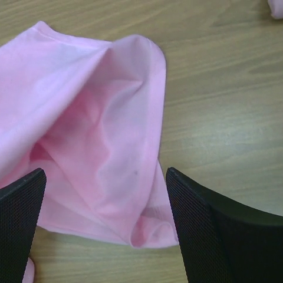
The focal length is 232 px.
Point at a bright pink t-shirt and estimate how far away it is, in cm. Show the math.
Position in the image: (94, 112)
Opposite edges: (46, 229), (72, 36)
Size in the image = √((72 − 46)² + (229 − 36)²) = 195 px
Real size ≈ 23.0 cm
Distance from the camera = focal length × real size ÷ size in the image = 232 × 23.0 ÷ 195 = 27.4 cm
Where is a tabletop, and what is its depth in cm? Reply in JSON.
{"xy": [230, 88], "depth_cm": 23.3}
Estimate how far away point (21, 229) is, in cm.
11.2
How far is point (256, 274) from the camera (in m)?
0.060
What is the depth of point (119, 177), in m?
0.248
